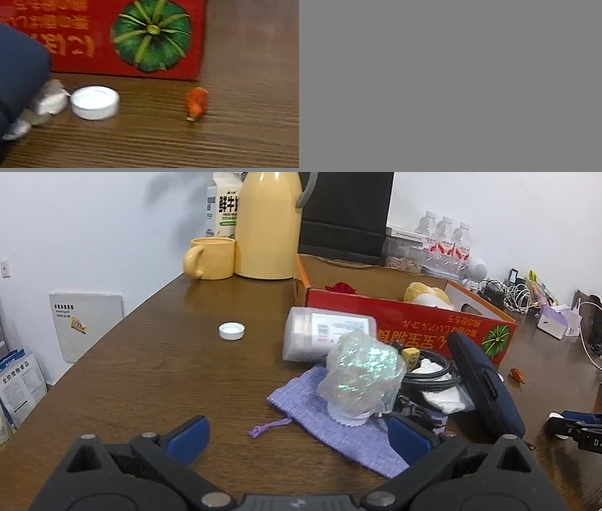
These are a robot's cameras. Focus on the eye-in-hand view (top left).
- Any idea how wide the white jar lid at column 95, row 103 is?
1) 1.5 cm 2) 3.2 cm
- 2
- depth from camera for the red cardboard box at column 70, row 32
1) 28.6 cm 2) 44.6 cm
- 1
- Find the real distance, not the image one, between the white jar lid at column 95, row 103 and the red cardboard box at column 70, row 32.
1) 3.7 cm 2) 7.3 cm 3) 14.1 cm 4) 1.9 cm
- 2
